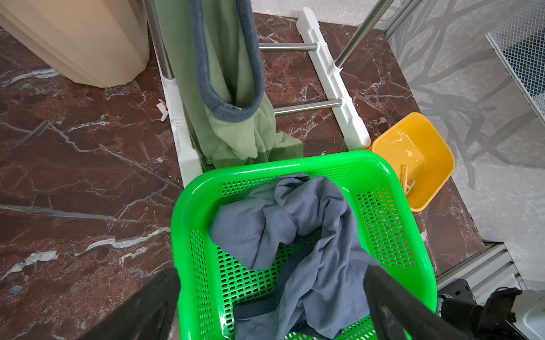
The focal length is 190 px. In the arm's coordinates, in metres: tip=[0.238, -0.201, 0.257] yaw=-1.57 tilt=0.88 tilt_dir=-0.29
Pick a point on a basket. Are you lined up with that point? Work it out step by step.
Basket: at (218, 284)
Going straight down, the gripper lands at: (223, 255)
Gap right in the image ≈ -0.005 m
Gap up in the image ≈ -0.038 m
Image right, in the arm's axes = (cos(yaw), sin(yaw)) = (cos(-1.57), sin(-1.57)) = (0.001, -1.000)
Image up, in the arm's axes = (-sin(yaw), cos(yaw)) = (1.000, 0.001)
Move = gap right * image right + gap up * image up = -0.005 * (0.001, -1.000) + (-0.038) * (1.000, 0.001) = (-0.038, 0.005) m
New position = tip + move = (0.238, -0.201) + (-0.038, 0.005) = (0.200, -0.196) m
Distance to move = sqrt((-0.038)^2 + 0.005^2) = 0.038 m
Lined up (within 0.02 m)? 0.038 >= 0.02, so no
